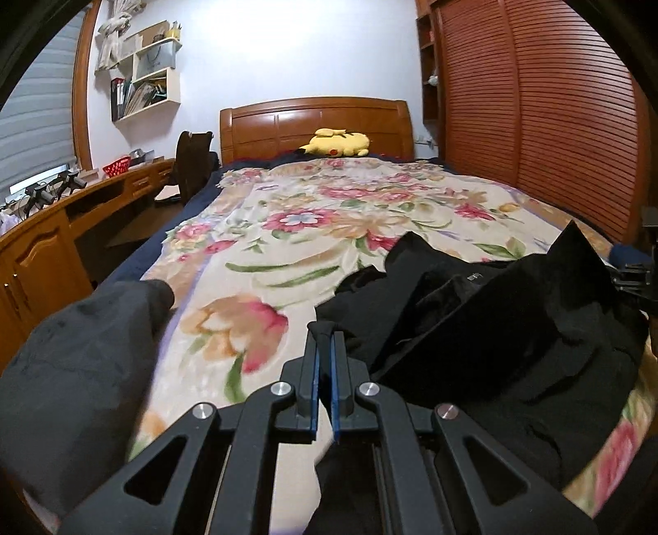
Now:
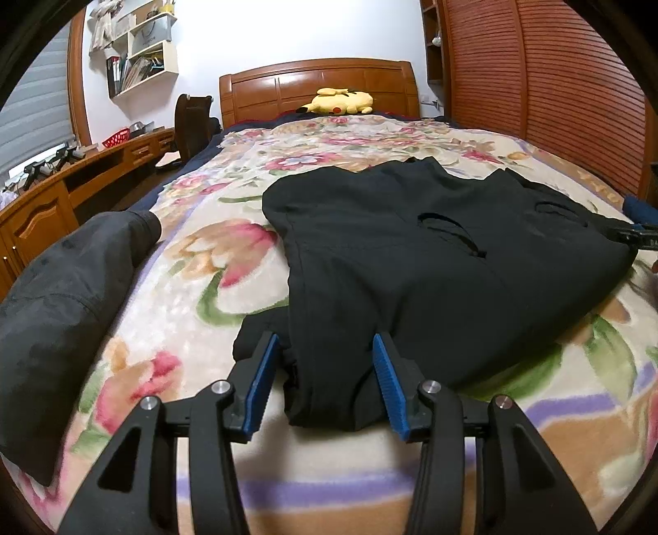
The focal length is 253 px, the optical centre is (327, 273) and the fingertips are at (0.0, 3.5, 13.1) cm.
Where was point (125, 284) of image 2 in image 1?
[150, 360]
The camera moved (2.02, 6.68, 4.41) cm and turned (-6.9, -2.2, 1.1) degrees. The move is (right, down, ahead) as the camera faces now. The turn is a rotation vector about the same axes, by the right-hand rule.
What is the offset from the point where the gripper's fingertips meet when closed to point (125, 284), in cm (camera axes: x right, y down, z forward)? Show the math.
In image 1: (150, 360)
Lens distortion: too large to triangulate
Estimated depth ≈ 21.7 cm
Right of the camera ≈ -22.7 cm
Down from the camera ≈ 1.3 cm
From the fingertips = (right, down, depth) - fingertips = (-22.7, 1.3, 21.7) - (0.0, 3.5, 13.1) = (-22.7, -2.2, 8.6) cm
Between the fingers? no
